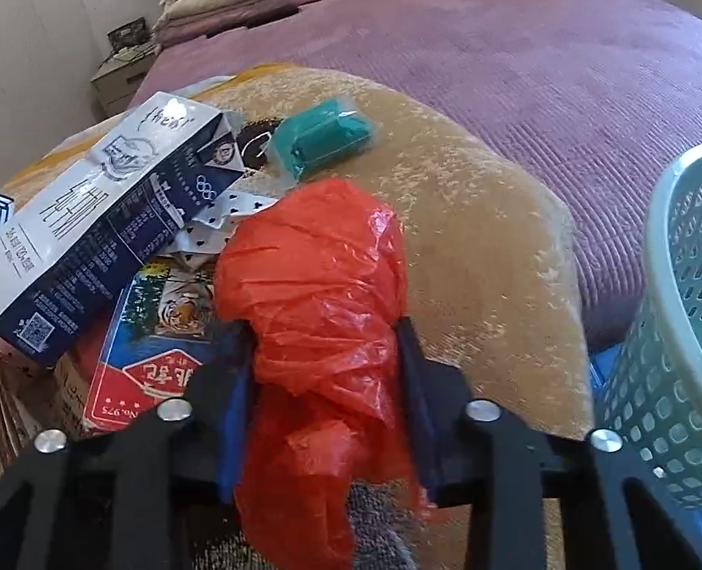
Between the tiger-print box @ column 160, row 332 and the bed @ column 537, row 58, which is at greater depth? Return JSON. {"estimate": "bed"}
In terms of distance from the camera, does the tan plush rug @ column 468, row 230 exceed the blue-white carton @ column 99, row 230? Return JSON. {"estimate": true}
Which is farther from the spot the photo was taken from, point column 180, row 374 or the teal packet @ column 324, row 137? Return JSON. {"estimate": "teal packet @ column 324, row 137"}
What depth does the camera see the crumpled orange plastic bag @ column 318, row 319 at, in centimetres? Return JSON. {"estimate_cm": 10.0}
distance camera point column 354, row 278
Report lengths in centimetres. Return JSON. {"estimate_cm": 10.9}
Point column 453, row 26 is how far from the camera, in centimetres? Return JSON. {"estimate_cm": 83.0}
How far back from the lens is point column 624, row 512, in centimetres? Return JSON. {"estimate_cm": 5.1}
